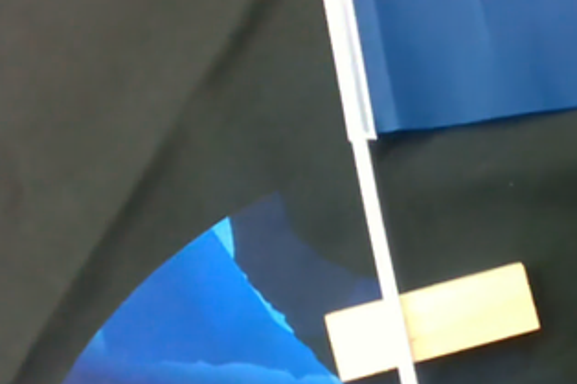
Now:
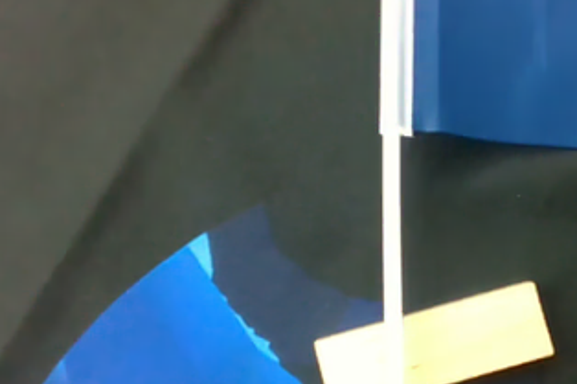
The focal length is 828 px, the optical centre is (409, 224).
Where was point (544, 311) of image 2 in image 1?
[532, 289]
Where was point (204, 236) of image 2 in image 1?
[227, 219]
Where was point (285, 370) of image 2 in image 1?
[299, 340]
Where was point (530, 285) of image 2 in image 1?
[519, 266]
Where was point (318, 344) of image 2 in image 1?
[328, 318]
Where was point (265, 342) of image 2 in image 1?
[281, 316]
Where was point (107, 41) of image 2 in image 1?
[138, 43]
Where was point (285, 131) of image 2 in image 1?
[299, 125]
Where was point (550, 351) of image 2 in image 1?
[536, 326]
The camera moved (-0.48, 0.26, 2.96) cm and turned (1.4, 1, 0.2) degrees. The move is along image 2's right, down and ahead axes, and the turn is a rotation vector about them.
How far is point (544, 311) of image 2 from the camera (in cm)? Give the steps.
Match in image 1: (532, 289)
Lens distortion: small
With the camera's turn undone = (532, 289) rotated by (-1.4, -1, -0.2) degrees = (518, 309)
Shift in x = 518 - 544 = -26 px
Pixels from centre = 518 - 409 = 109 px
Depth = (focal length × move right - pixels from centre × move ahead) / shift = (828 × (-0.48) - 109 × 2.96) / (-26) = (-397.44 - 322.64) / (-26) = -720.08 / (-26) = 27.7 cm
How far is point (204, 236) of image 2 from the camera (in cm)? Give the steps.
Match in image 1: (227, 219)
Lens distortion: small
With the camera's turn undone = (227, 219) rotated by (-1.4, -1, -0.2) degrees = (212, 240)
Shift in x = 212 - 204 = 8 px, too small to triangulate
Depth by eye ≈ 27.9 cm
